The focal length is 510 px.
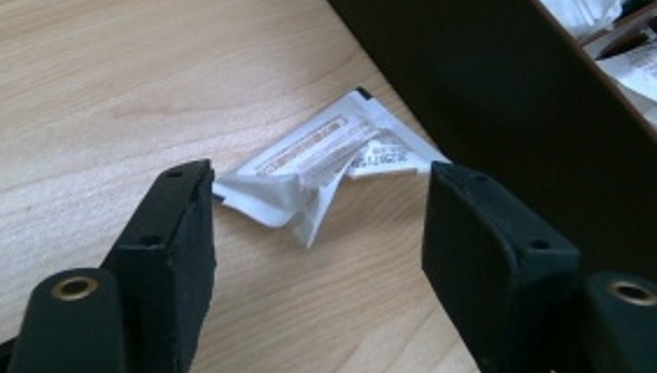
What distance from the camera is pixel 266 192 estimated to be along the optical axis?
5.60 inches

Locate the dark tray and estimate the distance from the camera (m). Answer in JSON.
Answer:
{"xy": [462, 57], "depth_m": 0.151}

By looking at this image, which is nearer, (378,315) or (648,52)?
(378,315)

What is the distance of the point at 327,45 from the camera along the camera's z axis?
0.182 meters

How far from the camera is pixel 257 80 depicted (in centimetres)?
16.8

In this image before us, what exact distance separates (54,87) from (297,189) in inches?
3.22

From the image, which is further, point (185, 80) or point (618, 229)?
point (185, 80)

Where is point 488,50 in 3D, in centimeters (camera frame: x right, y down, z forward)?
(4.3, -3.7, 14.3)

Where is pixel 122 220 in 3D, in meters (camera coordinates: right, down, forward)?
(-0.059, 0.010, 0.138)

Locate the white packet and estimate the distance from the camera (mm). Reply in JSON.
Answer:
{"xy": [325, 164], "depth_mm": 143}

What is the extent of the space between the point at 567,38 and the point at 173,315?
108 mm

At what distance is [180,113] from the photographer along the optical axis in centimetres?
15.5

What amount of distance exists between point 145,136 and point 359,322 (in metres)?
0.084

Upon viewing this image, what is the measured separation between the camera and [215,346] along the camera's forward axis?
13.4 cm

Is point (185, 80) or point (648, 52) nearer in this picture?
point (185, 80)

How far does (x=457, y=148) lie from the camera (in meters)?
0.171

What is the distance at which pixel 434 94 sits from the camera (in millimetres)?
168

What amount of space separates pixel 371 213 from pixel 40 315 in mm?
114

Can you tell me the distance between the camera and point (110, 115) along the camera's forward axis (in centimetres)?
14.8
